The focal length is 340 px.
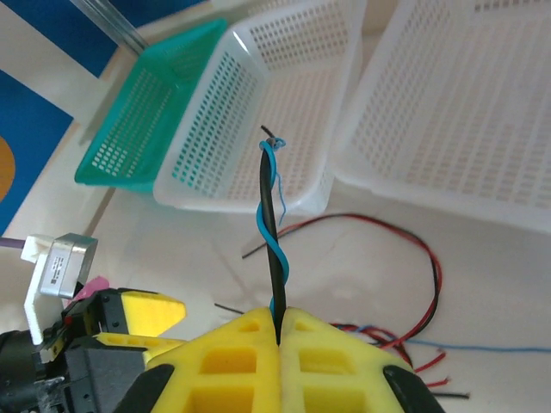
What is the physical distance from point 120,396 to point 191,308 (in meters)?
0.277

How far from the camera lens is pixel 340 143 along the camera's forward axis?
346 mm

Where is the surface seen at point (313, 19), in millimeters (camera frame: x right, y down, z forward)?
(61, -286, 514)

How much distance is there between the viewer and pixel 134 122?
0.725m

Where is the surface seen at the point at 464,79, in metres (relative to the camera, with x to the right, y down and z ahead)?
(0.236, -0.157, 0.415)

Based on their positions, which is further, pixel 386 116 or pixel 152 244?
pixel 152 244

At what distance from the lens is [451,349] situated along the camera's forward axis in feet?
1.007

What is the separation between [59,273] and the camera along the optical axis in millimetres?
242

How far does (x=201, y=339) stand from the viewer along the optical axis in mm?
74

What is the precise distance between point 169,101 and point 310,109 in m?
0.398

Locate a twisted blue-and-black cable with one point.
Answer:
(274, 225)

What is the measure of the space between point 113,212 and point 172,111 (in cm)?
25.9

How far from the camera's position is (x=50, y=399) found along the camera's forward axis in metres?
0.220

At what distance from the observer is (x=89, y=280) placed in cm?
64.6

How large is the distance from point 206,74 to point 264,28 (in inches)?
4.87

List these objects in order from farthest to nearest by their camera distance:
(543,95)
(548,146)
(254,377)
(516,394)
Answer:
(543,95) → (548,146) → (516,394) → (254,377)

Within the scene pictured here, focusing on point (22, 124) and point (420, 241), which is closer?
point (420, 241)

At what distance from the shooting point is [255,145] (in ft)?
1.847
